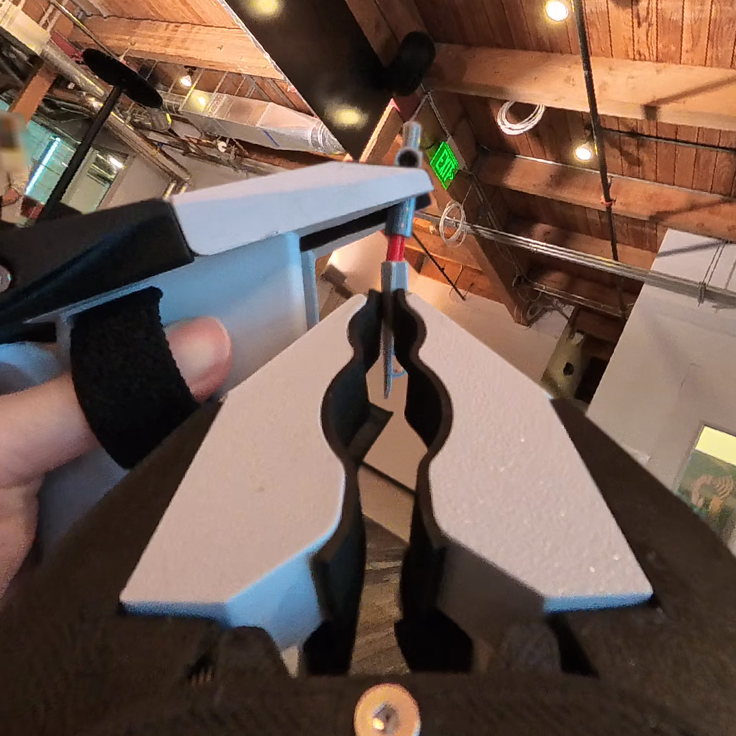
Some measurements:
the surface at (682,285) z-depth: 4.16 m
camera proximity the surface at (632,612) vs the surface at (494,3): the surface at (632,612)
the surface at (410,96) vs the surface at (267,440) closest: the surface at (267,440)
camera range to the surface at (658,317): 4.45 m
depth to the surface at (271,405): 0.09 m
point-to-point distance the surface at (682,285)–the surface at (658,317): 0.37 m
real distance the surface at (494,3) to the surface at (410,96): 0.82 m
